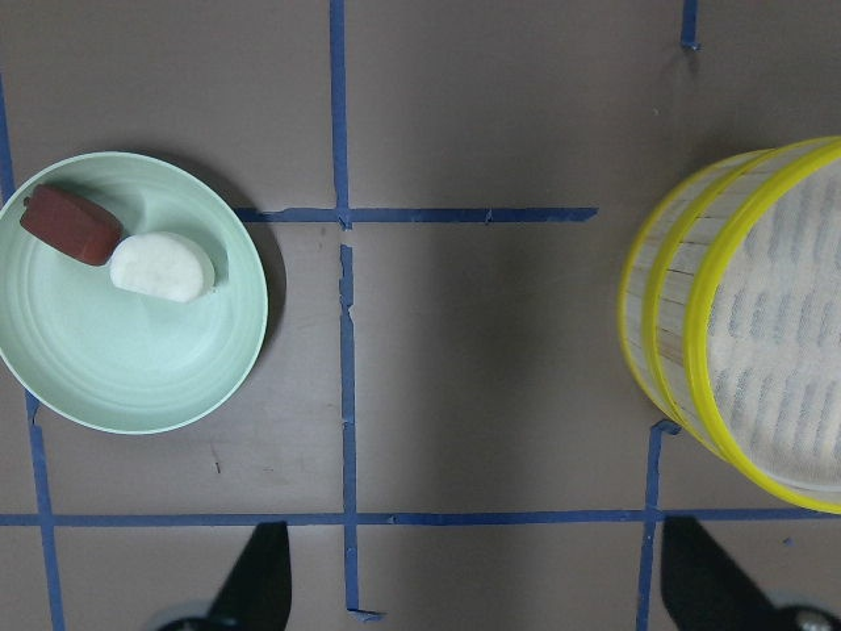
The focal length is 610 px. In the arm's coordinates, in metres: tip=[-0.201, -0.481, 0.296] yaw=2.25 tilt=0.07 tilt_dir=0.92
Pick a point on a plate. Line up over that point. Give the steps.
Plate: at (124, 362)
Spot straight below the gripper: (434, 324)
Error right in the image ~ -0.233 m
Error up in the image ~ -0.026 m
Image right, in the arm's axes = (cos(yaw), sin(yaw)) = (cos(2.25), sin(2.25)) = (-0.628, 0.778)
Image up, in the arm's axes = (-sin(yaw), cos(yaw)) = (-0.778, -0.628)
Move = error right * image right + error up * image up = -0.233 * (-0.628, 0.778) + (-0.026) * (-0.778, -0.628) = (0.167, -0.165) m
Goal = tip + move = (-0.201, -0.481) + (0.167, -0.165) = (-0.034, -0.646) m
Length of the move = sqrt(0.167**2 + (-0.165)**2) = 0.235 m
Lined up before the move (within 0.02 m)? 0.235 >= 0.02, so no
